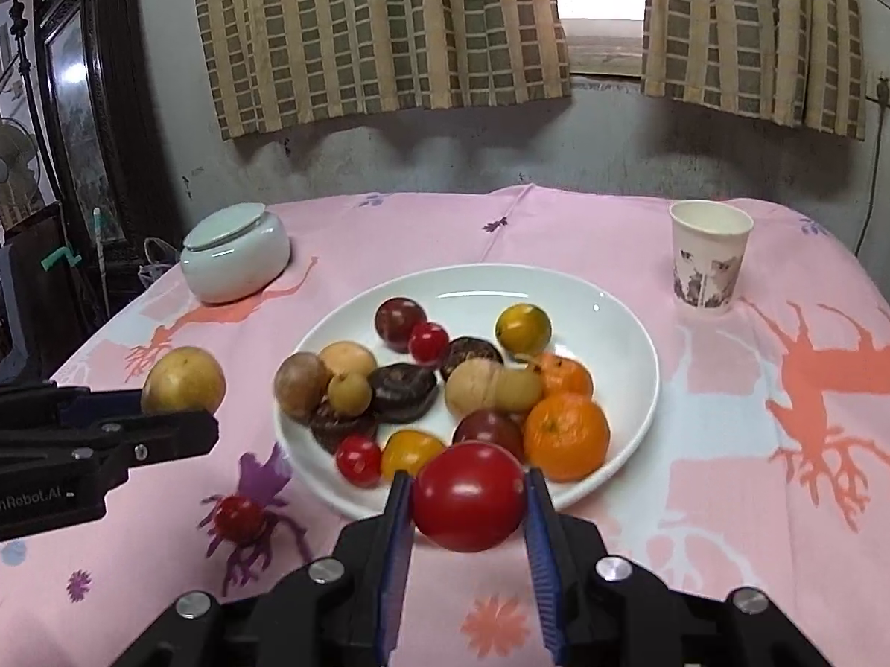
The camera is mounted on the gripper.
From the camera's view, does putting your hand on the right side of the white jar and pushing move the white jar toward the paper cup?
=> no
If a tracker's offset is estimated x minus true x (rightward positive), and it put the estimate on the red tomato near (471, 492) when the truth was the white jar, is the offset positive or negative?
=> positive
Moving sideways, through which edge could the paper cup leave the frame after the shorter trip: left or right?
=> right
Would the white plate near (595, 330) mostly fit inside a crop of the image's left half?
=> no
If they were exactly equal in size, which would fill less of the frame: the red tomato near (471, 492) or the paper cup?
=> the paper cup
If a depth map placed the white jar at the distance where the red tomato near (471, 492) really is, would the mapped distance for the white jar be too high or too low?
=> too low
